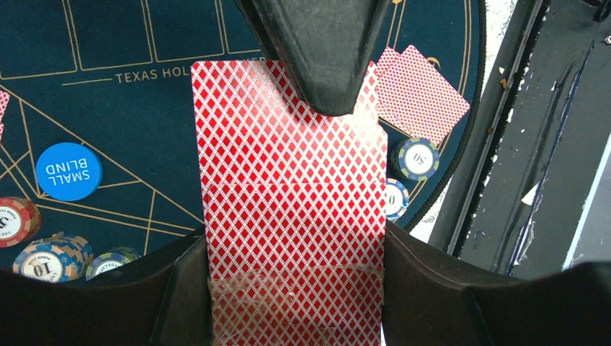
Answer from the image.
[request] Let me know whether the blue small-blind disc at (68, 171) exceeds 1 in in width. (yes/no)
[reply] Yes.
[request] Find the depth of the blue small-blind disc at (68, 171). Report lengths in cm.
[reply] 26.1
